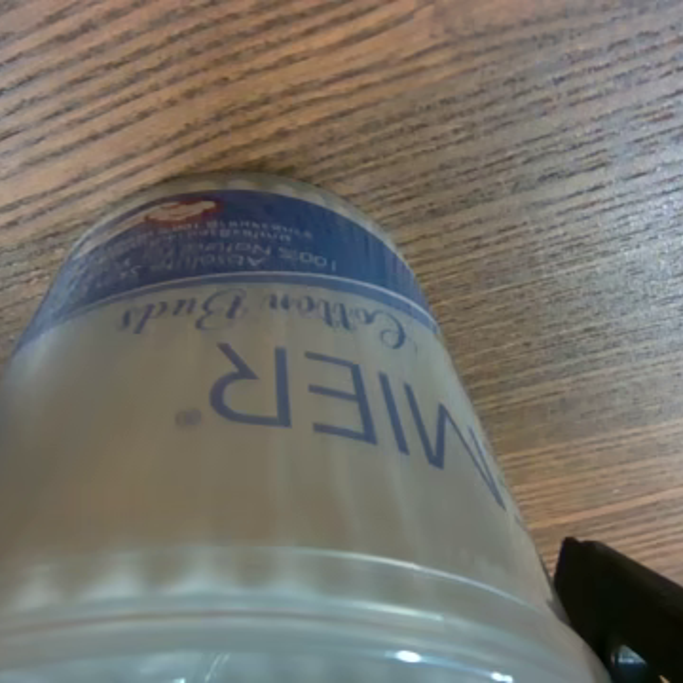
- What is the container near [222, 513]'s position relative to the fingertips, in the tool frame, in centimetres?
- Looks like 0.5 centimeters to the left, 3.5 centimeters up and 2.9 centimeters back.
